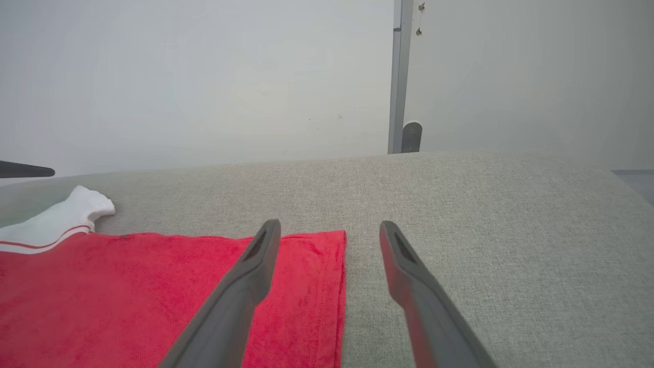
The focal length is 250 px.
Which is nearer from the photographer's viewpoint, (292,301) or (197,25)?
(292,301)

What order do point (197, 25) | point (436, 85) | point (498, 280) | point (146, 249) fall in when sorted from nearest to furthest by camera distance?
point (498, 280), point (146, 249), point (197, 25), point (436, 85)

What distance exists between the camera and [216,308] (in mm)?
65

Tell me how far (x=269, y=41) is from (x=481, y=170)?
395 millimetres

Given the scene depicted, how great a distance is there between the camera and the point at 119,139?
2.045 feet

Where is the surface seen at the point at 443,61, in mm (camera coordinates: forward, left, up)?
(511, -239, 249)

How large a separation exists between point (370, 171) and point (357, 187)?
3.4cm

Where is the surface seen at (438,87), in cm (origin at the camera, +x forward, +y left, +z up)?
(54.8, -24.4, 21.0)

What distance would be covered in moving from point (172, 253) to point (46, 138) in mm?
745

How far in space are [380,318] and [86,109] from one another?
0.762m

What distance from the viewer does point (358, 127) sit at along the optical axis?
0.546m

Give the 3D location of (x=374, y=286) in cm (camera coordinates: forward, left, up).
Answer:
(19.9, -3.8, -8.1)

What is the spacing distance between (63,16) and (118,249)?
482 mm

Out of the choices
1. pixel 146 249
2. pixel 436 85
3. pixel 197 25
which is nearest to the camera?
pixel 146 249

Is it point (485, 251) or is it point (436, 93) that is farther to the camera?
point (436, 93)

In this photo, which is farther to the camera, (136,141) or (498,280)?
(136,141)

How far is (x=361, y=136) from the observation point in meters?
0.561

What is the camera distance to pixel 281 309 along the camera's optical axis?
192 millimetres

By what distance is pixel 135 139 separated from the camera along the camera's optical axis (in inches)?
24.34

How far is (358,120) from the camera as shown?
1.750ft

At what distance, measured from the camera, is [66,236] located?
0.283 m

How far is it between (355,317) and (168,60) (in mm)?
552

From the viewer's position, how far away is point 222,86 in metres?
0.506
